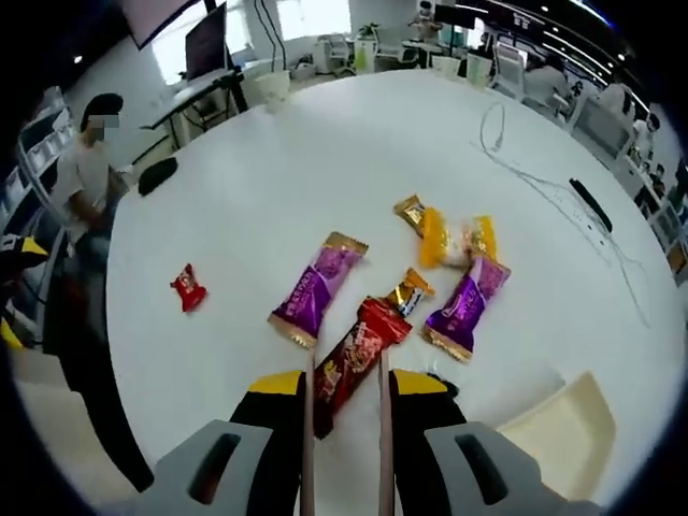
Q: Which one is closer up, the point at x=458, y=337 or the point at x=254, y=244? Use a full sentence.
A: Of the point at x=458, y=337 and the point at x=254, y=244, the camera is closer to the point at x=458, y=337.
Q: how far is it the point at x=466, y=190 to the point at x=424, y=231
Use a full sentence.
A: In the real scene, the point at x=466, y=190 and the point at x=424, y=231 are separated by 99 millimeters, point to point.
Q: What's the camera depth reading for the point at x=417, y=361? Use a full sentence.
A: The point at x=417, y=361 lies at roughly 139 millimeters from the camera.
Q: How far is the point at x=254, y=244 to the point at x=173, y=311? Use a full sentence.
A: The point at x=254, y=244 and the point at x=173, y=311 are 107 millimeters apart.
